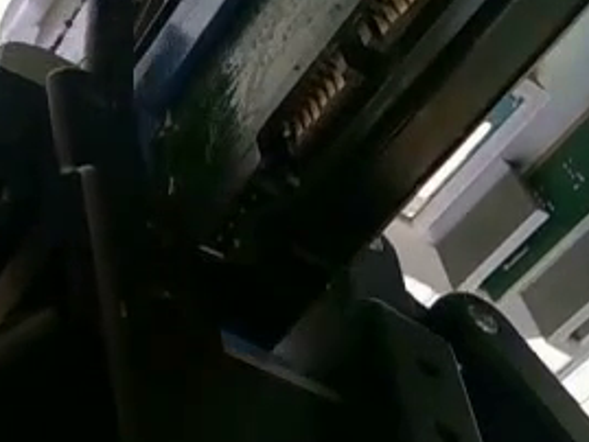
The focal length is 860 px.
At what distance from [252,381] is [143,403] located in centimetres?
2.2

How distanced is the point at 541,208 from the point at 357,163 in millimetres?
168

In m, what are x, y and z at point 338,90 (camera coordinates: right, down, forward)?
(0.005, -0.015, 0.097)

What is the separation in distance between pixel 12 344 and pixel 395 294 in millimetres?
57

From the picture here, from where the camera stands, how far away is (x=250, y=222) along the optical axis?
103mm

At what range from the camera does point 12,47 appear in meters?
0.12

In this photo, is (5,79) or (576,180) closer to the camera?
(5,79)

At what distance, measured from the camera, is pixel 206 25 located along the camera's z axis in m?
0.12

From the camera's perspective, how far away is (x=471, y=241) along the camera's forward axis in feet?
0.88

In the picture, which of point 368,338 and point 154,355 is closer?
point 154,355

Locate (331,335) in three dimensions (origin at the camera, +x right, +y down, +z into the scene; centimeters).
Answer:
(0.4, 1.3, 10.6)

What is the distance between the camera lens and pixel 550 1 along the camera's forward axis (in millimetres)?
90

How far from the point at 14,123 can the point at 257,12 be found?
3.5 centimetres

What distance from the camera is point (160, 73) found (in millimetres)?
126

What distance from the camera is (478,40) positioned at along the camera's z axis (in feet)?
0.30

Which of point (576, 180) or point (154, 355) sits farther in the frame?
point (576, 180)

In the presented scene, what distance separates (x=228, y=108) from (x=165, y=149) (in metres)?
0.01

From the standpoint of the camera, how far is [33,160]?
103mm

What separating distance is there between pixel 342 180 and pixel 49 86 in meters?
0.04

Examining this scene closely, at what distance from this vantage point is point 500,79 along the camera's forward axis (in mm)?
95

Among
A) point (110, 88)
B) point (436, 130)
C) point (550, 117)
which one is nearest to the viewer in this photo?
point (436, 130)

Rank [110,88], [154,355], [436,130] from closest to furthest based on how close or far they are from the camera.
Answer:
[154,355]
[436,130]
[110,88]

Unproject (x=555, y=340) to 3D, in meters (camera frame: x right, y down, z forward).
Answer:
(0.077, 0.035, 0.281)
